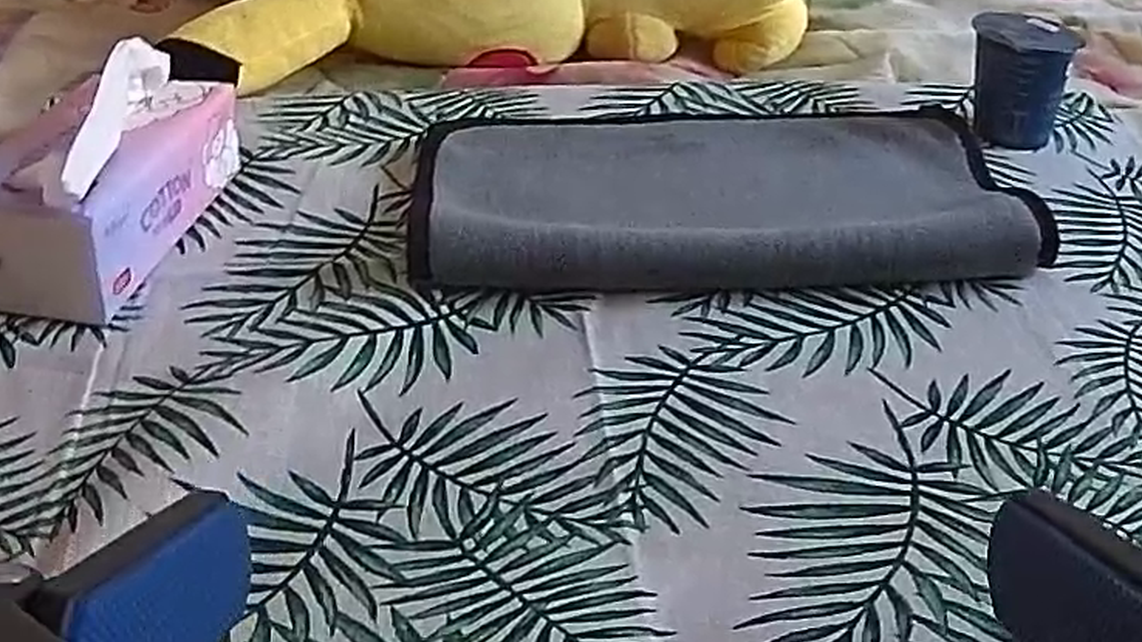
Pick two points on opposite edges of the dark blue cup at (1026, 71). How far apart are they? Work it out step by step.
Physical size: about 7.9 cm
Edges: (1026, 16), (1026, 149)
Apparent size = 149 - 16 = 133 px
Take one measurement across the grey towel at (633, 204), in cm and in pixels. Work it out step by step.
Physical size: about 29.0 cm
Edges: (412, 209), (1033, 197)
Apparent size = sqrt((1033 - 412)^2 + (209 - 197)^2) = 621 px
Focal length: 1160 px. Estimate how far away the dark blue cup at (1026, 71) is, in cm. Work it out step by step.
Distance from the camera = focal length * physical size / apparent size = 1160 * 7.9 / 133 = 68.9 cm
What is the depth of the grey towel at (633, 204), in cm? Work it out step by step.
Distance from the camera = focal length * physical size / apparent size = 1160 * 29.0 / 621 = 54.2 cm
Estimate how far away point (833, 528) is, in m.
0.370
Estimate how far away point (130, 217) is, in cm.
47.0
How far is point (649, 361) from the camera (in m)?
0.454
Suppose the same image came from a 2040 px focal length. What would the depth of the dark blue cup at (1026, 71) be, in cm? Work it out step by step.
Distance from the camera = focal length * physical size / apparent size = 2040 * 7.9 / 133 = 121.2 cm
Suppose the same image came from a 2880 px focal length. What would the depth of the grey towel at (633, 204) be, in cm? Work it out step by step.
Distance from the camera = focal length * physical size / apparent size = 2880 * 29.0 / 621 = 134.5 cm
